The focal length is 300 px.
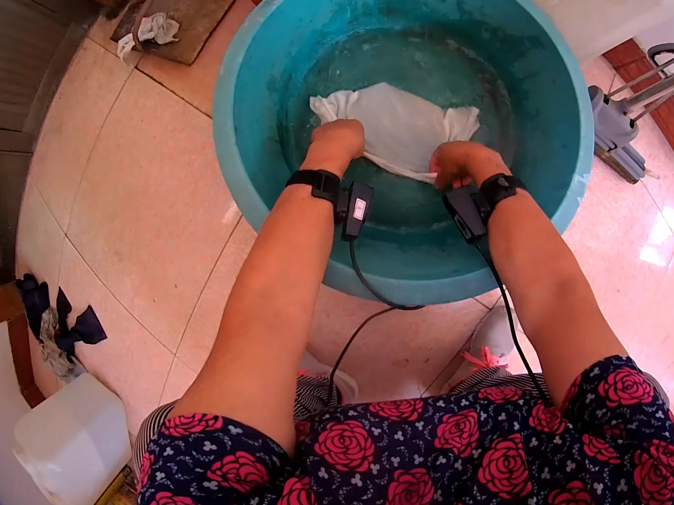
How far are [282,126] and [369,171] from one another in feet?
0.55

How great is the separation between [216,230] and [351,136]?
33.8 cm

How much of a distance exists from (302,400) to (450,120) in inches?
19.98

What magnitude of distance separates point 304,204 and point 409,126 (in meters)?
0.29

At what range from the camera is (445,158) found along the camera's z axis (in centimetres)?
41.6

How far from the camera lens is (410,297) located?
36.1 centimetres

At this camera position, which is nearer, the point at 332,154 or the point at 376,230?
the point at 332,154

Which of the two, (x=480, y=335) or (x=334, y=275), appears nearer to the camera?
(x=334, y=275)

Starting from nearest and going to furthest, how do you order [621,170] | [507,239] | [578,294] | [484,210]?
[578,294] → [507,239] → [484,210] → [621,170]

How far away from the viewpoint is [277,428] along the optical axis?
18.3cm

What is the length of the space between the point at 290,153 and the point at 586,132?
1.561ft

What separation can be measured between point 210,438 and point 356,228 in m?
0.27

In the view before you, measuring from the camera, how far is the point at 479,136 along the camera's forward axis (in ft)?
1.54

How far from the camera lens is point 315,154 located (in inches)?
13.76

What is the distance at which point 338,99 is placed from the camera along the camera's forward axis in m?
0.48

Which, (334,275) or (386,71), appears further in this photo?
(386,71)

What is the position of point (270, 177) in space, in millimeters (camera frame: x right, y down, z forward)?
(-95, -103, 410)

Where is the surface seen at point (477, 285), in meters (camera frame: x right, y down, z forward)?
(0.175, 0.043, 0.351)

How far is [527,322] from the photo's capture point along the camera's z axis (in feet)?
0.85

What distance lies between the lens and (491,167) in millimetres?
330

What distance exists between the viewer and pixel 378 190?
0.50 metres

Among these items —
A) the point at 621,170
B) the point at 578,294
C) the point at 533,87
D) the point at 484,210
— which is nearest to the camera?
the point at 578,294

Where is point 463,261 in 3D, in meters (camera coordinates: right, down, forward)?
(0.167, 0.013, 0.378)
